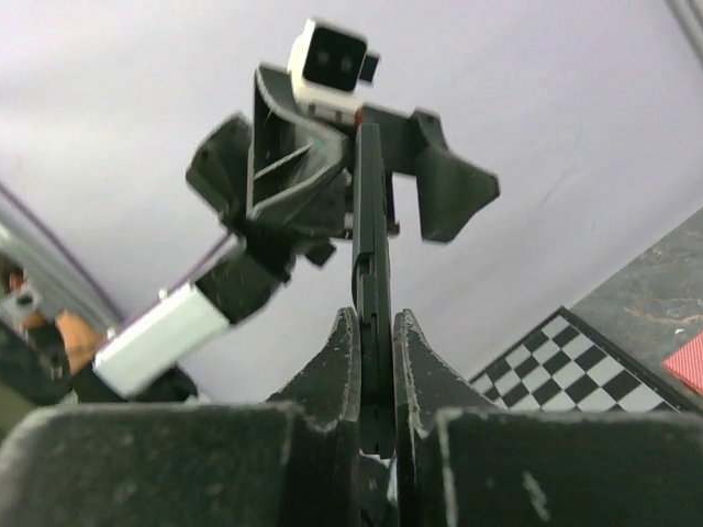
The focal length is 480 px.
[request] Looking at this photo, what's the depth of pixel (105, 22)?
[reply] About 71.2 cm from the camera.
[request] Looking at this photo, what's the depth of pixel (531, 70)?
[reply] About 71.0 cm from the camera.
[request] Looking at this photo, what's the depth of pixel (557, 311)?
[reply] About 71.1 cm from the camera.
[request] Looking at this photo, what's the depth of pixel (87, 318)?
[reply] About 83.0 cm from the camera.
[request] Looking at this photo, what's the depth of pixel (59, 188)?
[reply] About 78.5 cm from the camera.
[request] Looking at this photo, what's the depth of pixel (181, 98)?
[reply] About 73.9 cm from the camera.
